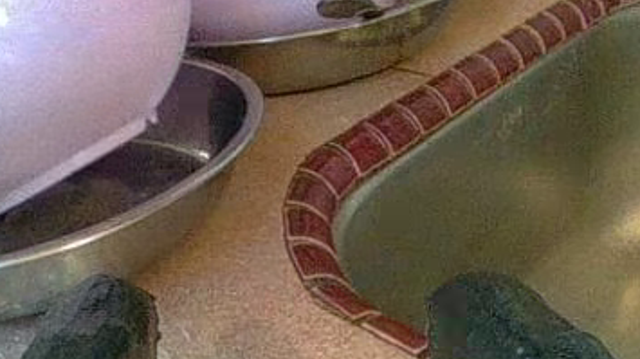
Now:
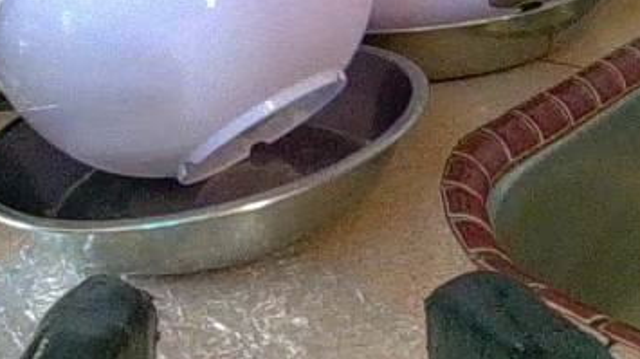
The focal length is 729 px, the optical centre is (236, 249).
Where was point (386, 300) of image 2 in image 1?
[213, 337]
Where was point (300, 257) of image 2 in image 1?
hidden
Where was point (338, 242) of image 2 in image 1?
[169, 274]
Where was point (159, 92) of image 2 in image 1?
out of view
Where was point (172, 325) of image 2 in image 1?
out of view
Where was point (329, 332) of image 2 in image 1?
out of view
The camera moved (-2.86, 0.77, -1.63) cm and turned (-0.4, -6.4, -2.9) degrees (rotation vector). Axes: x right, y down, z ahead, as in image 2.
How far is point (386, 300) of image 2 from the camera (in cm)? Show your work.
Match in image 1: (213, 337)
Lens distortion: small
Without the rotation = (213, 337) rotated by (0.4, 6.4, 2.9) degrees = (290, 333)
Disparity in x = 290 − 386 = -96 px
Pixels from centre = 290 − 236 = 54 px
Depth = (focal length × move right − pixels from centre × move ahead) ÷ disparity = (729 × (-2.86) − 54 × (-1.63)) ÷ (-96) = (-2084.94 − (-88.02)) ÷ (-96) = -1996.92 ÷ (-96) = 20.8 cm
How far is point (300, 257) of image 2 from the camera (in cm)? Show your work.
Match in image 1: hidden, so can't triangulate
Estimated depth ≈ 23.4 cm
